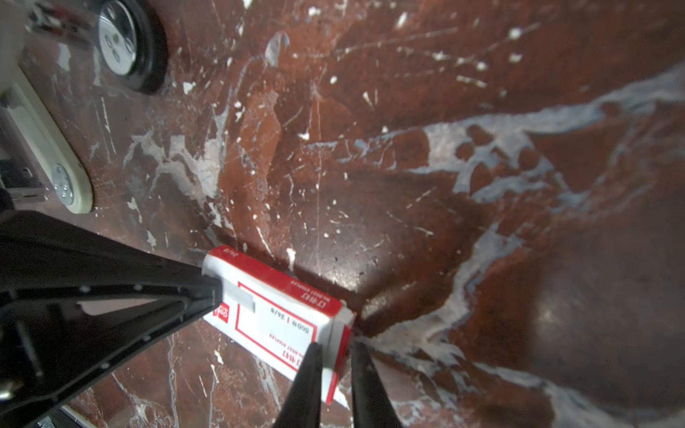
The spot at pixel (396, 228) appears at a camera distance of 3.3 inches.
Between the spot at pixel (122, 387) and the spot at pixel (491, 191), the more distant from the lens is the spot at pixel (122, 387).
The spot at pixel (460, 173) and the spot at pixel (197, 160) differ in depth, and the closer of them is the spot at pixel (460, 173).
